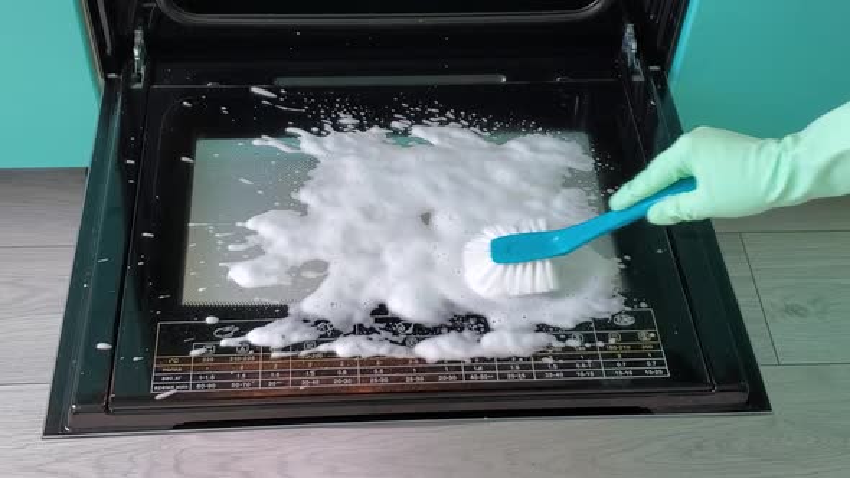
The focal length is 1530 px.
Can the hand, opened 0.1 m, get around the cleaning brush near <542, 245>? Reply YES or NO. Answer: YES
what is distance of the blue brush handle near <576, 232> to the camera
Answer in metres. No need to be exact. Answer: Its depth is about 1.3 m.
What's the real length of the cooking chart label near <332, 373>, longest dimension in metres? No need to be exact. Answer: I'd guess 0.4 m.
